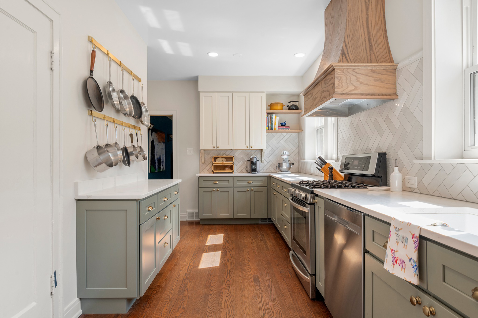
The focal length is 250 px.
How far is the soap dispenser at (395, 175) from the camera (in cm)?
186.8
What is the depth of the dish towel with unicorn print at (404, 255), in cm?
95.3
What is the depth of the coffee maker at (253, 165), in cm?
457.8
